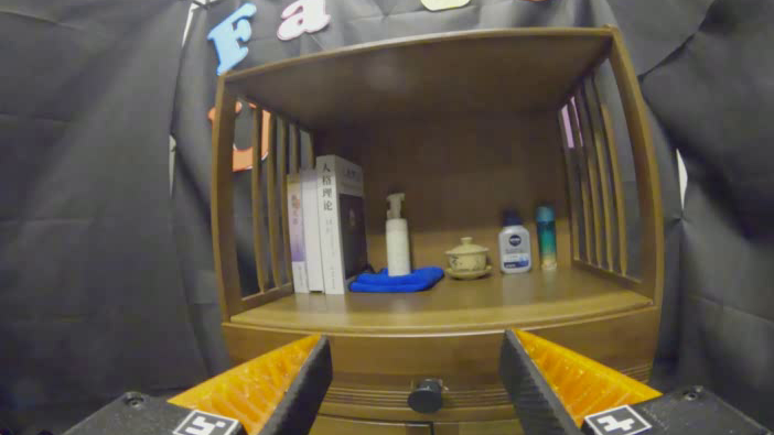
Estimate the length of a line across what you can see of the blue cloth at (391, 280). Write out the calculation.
Physical size ≈ 15.6 cm
Opposite edges: (350, 284), (441, 277)
Size in the image = √((441 − 350)² + (284 − 277)²) = 91 px
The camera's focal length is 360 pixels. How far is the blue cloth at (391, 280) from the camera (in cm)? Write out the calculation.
Depth = focal length × physical size / size in the image = 360 × 15.6 / 91 = 61.7 cm
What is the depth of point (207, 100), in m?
1.132
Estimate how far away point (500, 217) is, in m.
0.697
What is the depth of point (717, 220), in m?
0.751
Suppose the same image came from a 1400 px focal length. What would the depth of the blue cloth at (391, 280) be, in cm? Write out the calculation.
Depth = focal length × physical size / size in the image = 1400 × 15.6 / 91 = 240.0 cm
